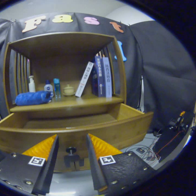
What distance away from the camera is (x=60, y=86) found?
625 mm

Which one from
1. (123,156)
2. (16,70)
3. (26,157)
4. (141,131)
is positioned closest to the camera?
(26,157)

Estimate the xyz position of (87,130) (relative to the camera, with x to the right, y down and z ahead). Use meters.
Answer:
(-0.019, 0.076, 0.169)

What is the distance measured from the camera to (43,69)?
555mm

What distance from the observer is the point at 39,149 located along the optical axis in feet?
0.236

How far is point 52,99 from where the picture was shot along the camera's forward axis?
1.460ft

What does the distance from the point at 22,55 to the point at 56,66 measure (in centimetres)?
27.8

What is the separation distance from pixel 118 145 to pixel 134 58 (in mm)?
1055

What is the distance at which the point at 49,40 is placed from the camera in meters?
0.312

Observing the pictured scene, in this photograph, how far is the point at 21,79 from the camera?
0.381 m

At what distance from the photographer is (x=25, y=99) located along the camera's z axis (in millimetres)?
300

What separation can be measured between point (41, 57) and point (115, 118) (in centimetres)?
71.4

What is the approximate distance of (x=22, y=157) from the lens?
4.1cm

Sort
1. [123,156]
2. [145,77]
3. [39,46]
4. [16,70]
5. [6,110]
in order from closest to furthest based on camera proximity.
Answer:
[123,156], [16,70], [39,46], [6,110], [145,77]

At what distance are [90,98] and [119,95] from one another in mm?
151

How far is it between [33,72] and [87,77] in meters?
0.429

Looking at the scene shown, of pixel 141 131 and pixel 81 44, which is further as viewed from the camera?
pixel 81 44

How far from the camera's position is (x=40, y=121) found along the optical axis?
0.380 meters

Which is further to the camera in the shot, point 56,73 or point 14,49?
point 56,73

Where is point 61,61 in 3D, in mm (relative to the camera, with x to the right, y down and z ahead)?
(-263, -334, 597)

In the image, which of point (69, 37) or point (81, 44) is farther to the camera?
point (81, 44)

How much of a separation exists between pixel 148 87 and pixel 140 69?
258 millimetres

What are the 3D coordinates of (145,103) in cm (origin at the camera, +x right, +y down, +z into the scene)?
(65.5, 6.9, 108.1)
